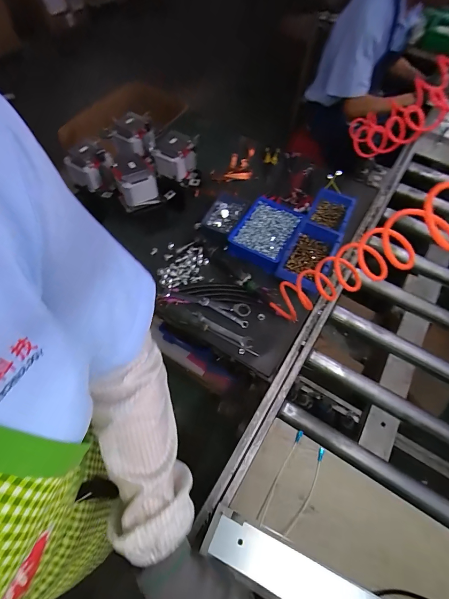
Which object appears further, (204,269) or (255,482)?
(204,269)

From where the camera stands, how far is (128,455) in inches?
12.50

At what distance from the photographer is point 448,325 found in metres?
0.79

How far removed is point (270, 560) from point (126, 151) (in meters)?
0.91

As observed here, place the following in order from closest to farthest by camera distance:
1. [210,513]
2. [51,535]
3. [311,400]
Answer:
1. [51,535]
2. [210,513]
3. [311,400]

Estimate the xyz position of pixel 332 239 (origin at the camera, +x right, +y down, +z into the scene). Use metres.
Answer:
(0.278, -0.154, 0.787)

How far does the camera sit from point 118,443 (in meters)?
0.32

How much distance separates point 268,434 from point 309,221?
0.53 m

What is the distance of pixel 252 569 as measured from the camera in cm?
30.6

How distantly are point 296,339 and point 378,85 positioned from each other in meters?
1.11

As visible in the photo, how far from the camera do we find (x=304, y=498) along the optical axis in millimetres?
570

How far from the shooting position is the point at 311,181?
1.03 metres

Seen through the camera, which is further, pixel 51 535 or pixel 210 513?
pixel 210 513

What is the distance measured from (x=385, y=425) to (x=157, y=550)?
74.1 centimetres

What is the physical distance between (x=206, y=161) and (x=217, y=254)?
0.68 m

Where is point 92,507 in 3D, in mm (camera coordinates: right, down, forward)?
(-169, 267, 391)

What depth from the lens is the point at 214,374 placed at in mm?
1030

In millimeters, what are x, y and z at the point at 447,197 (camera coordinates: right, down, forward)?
(649, -298, 887)

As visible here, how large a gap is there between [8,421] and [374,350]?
3.952ft

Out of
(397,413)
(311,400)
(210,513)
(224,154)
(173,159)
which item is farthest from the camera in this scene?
(224,154)

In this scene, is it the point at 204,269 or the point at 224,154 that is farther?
the point at 224,154

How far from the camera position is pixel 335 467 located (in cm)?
59.3

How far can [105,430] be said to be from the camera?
313 mm
